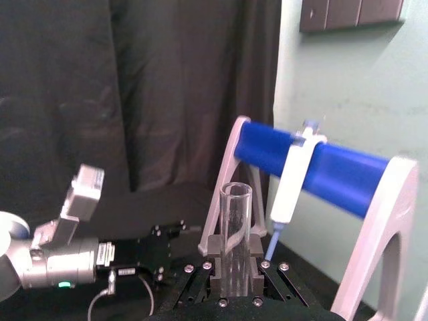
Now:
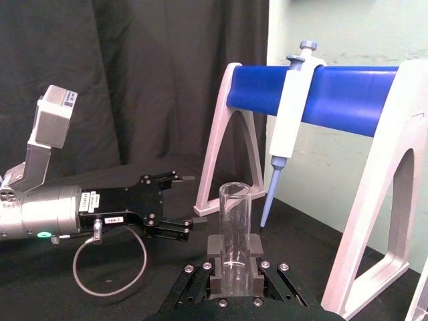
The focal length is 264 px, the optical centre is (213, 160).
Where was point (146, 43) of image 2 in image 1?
[161, 80]
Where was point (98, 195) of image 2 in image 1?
[113, 247]
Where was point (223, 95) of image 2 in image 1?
[231, 146]
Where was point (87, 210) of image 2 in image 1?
[103, 263]
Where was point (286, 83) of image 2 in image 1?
[289, 156]
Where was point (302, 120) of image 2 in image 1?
[302, 189]
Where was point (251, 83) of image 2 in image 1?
[257, 140]
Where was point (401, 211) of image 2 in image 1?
[391, 278]
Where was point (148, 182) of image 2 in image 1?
[158, 233]
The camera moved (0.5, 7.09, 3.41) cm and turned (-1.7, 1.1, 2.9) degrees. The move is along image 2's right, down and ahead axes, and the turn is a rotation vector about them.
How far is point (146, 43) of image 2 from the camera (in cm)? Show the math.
Same point in image 1: (161, 80)
Lens distortion: small
With the camera's turn undone = (161, 80) rotated by (1.7, -1.1, -2.9) degrees = (151, 74)
Parallax in y = 74 - 43 = 31 px
Pixels from centre = 74 - 160 = -86 px
Depth = (focal length * move down - pixels from centre * move ahead) / parallax = (264 * 7.09 - (-86) * 3.41) / 31 = (1871.76 - (-293.26)) / 31 = 2165.02 / 31 = 69.8 cm
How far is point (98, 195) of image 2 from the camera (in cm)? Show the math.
Same point in image 1: (113, 247)
Lens distortion: small
With the camera's turn undone = (113, 247) rotated by (1.7, -1.1, -2.9) degrees = (112, 244)
Parallax in y = 244 - 195 = 49 px
Pixels from centre = 244 - 160 = 84 px
Depth = (focal length * move down - pixels from centre * move ahead) / parallax = (264 * 7.09 - 84 * 3.41) / 49 = (1871.76 - 286.44) / 49 = 1585.32 / 49 = 32.4 cm
